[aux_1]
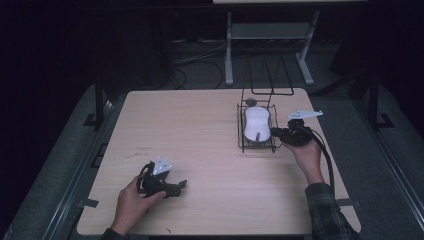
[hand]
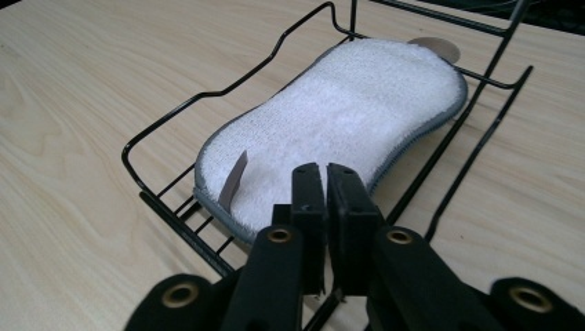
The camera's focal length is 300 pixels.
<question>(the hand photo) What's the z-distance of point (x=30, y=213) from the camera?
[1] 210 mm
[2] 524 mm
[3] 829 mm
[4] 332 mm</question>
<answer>1</answer>
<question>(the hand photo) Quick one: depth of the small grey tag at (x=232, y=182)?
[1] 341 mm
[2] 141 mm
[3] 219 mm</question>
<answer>2</answer>
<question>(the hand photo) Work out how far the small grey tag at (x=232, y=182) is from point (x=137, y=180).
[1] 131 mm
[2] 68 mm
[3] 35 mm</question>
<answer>2</answer>
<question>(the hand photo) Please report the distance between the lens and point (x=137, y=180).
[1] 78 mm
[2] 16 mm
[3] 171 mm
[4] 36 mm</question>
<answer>3</answer>
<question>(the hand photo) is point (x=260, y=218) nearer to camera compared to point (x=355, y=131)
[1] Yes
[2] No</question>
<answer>1</answer>
